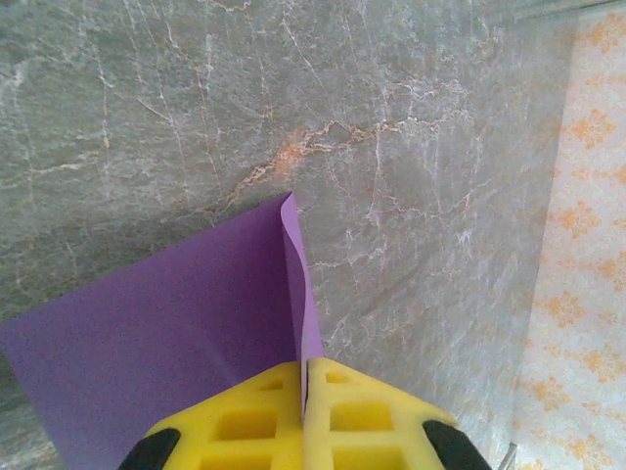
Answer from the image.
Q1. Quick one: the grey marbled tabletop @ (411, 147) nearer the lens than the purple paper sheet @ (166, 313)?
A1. No.

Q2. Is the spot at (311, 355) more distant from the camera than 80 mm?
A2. Yes.

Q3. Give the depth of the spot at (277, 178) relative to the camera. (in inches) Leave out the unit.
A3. 5.4

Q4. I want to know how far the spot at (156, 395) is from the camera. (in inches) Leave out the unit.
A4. 4.2

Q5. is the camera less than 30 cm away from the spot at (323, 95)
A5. Yes.

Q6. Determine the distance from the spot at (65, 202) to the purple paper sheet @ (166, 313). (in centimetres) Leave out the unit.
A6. 3.9

